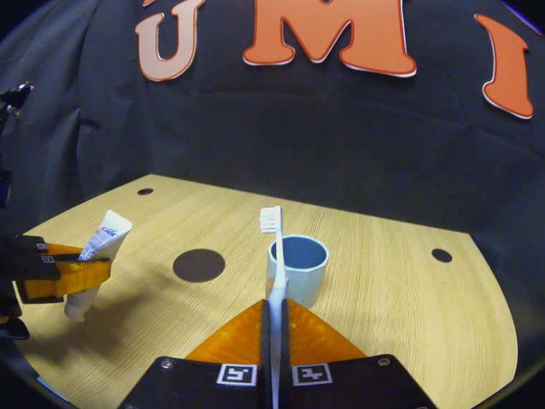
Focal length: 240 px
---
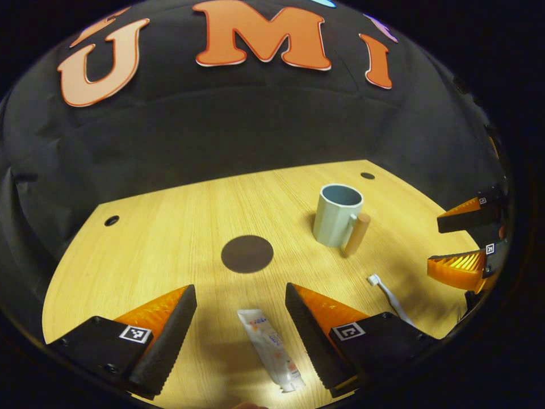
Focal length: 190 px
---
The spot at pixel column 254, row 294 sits 22.6 cm from the camera.
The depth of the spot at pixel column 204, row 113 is 38.5 cm.
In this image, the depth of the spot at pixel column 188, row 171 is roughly 48.5 cm.
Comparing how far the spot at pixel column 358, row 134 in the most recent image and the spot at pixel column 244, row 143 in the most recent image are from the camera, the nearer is the spot at pixel column 244, row 143 in the most recent image.
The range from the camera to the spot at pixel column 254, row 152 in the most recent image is 52.0 cm.
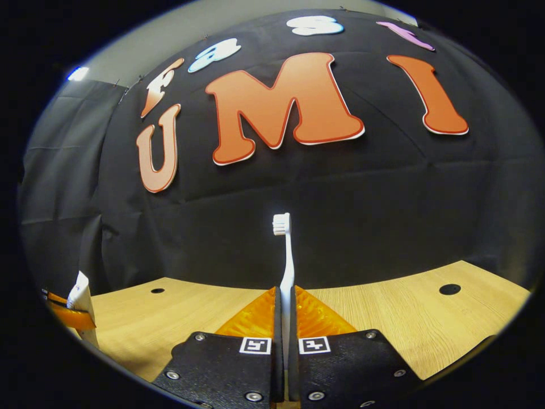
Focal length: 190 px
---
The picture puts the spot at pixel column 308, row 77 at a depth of 30.6 cm.
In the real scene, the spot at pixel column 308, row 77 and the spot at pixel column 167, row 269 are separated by 81.2 cm, point to point.
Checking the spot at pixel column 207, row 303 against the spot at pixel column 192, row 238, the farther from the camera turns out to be the spot at pixel column 192, row 238.
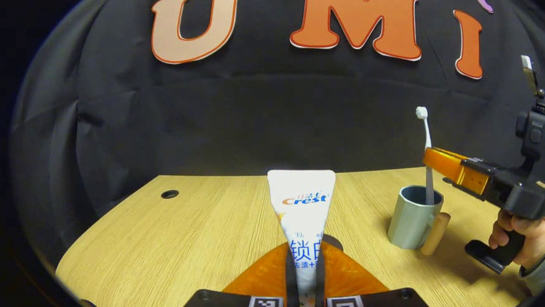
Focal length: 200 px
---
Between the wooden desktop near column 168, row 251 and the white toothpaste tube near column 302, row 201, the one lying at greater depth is the wooden desktop.
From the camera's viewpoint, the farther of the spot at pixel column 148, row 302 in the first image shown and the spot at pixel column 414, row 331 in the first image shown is the spot at pixel column 148, row 302 in the first image shown.
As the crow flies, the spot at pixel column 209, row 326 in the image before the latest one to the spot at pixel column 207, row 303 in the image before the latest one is 11.8 cm.
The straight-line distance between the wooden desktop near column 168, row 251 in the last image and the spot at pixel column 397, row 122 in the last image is 68.8 cm.
